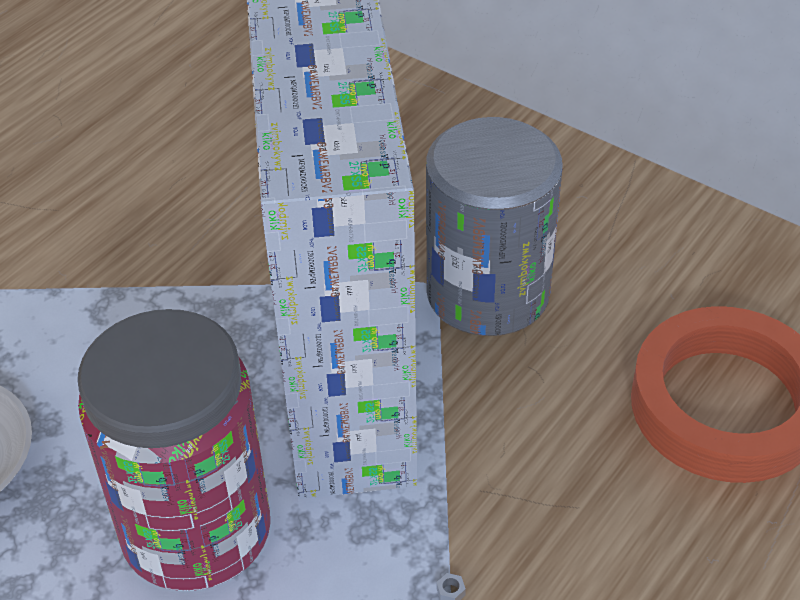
How far from the box at 337,241 is the nut at 450,581?
0.200 metres

I'm wondering how far the can at 491,224 is from point 152,50.
0.378 metres

What distance separates the can at 491,224 from the camera?
0.709 metres

Tell me the distance from the camera to the nut at 450,581.
0.667 metres

Point 470,257 — depth?
0.731 metres

how far away is point 268,39 from point 380,389
0.174 metres

